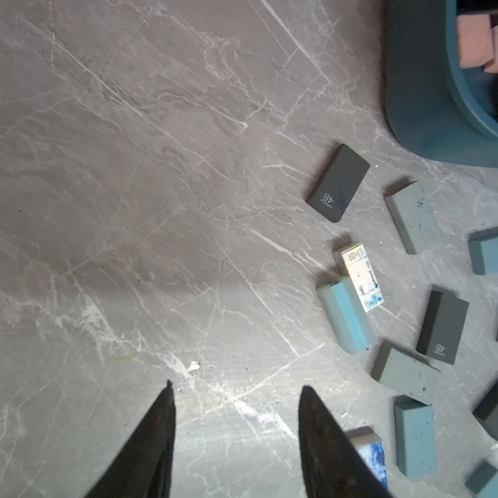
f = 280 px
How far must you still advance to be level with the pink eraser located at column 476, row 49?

17.2 cm

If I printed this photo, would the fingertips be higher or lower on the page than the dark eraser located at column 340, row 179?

lower

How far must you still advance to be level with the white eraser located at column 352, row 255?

10.1 cm

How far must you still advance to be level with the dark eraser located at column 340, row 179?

12.4 cm

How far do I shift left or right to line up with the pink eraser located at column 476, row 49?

right 16.8 cm

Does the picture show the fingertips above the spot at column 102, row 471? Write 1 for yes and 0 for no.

1

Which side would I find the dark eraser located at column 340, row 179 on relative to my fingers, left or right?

right

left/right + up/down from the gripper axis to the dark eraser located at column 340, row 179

right 6.9 cm / up 4.0 cm

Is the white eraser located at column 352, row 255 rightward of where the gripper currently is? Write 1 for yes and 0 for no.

1

